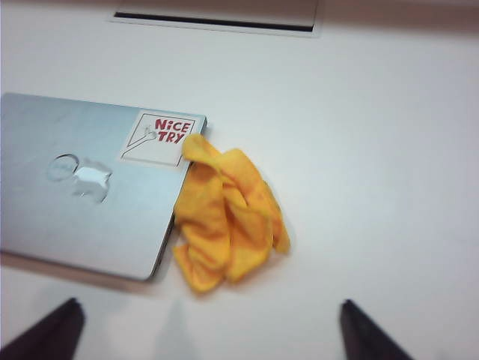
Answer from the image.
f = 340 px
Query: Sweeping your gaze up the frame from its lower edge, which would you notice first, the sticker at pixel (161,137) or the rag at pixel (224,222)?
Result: The rag
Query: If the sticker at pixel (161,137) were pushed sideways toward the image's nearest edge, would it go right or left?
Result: Left
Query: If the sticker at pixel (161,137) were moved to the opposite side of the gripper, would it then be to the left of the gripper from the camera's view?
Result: No
